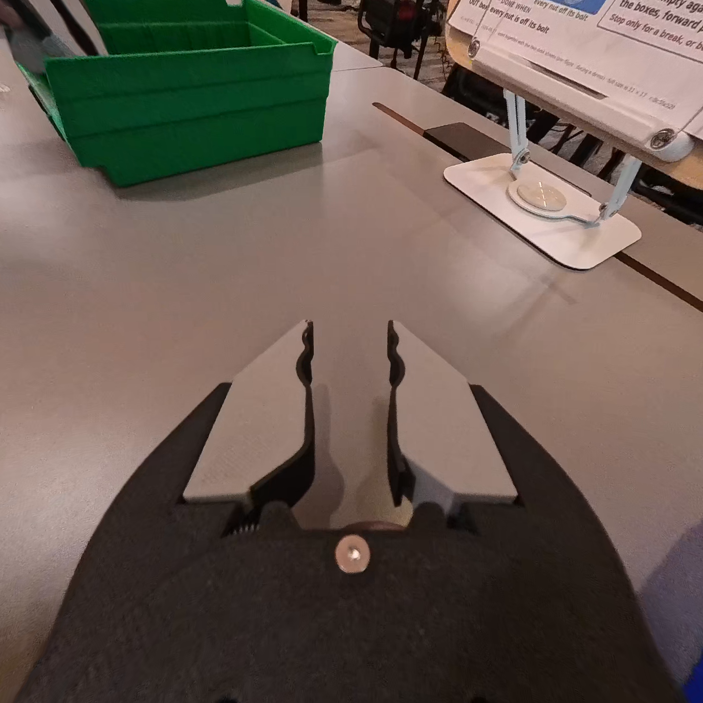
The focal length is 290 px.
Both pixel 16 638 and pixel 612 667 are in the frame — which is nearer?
pixel 612 667

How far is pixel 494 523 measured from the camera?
58 mm

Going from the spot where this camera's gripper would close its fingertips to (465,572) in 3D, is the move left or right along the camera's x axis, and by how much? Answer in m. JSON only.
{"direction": "right", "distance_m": 0.019}

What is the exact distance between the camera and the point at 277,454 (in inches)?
2.80

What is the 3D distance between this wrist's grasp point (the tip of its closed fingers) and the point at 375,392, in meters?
0.079

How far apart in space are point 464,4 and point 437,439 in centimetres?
43.7

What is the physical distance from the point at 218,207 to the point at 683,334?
48.3cm

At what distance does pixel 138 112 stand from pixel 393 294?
0.290 metres

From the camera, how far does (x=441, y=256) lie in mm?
309

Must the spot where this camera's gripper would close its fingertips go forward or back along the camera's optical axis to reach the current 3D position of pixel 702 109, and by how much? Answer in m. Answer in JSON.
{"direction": "forward", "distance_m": 0.046}

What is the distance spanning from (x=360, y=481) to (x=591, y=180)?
1.849 ft

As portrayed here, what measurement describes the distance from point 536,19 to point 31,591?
0.519m

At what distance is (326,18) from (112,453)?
5787mm

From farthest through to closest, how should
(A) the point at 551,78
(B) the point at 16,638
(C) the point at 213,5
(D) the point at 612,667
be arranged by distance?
(C) the point at 213,5 → (A) the point at 551,78 → (B) the point at 16,638 → (D) the point at 612,667

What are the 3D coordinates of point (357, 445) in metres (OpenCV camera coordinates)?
(0.004, 0.061, 0.193)

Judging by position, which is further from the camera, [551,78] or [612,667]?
[551,78]

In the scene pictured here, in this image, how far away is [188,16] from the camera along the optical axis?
0.386 meters

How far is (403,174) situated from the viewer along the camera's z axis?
396 mm

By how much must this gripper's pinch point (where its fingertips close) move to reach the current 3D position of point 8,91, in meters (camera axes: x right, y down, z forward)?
(-0.461, -0.335, 0.244)

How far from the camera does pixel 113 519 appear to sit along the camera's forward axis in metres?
0.058

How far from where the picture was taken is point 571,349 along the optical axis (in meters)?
0.259

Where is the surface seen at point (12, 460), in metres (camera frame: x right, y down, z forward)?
(-0.191, 0.061, 0.167)

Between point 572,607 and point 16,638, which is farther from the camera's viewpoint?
point 16,638

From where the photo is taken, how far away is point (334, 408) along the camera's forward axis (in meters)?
0.205

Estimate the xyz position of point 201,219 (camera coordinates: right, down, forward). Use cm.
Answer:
(-15.1, -13.3, 29.8)

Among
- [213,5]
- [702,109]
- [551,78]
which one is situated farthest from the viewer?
[213,5]

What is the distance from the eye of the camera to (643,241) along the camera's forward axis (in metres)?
0.370
